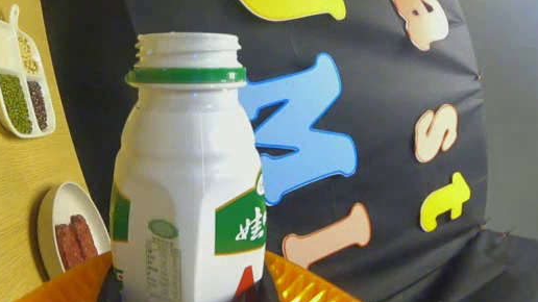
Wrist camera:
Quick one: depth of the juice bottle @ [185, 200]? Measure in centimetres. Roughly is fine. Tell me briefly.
The camera is separated from the juice bottle @ [185, 200] by 9 cm.
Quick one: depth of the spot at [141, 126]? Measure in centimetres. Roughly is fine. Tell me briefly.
The camera is separated from the spot at [141, 126] by 9 cm.
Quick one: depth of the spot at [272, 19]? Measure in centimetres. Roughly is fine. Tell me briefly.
The camera is separated from the spot at [272, 19] by 79 cm.
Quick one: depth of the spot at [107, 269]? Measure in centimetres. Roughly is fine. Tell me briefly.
The camera is separated from the spot at [107, 269] by 12 cm.
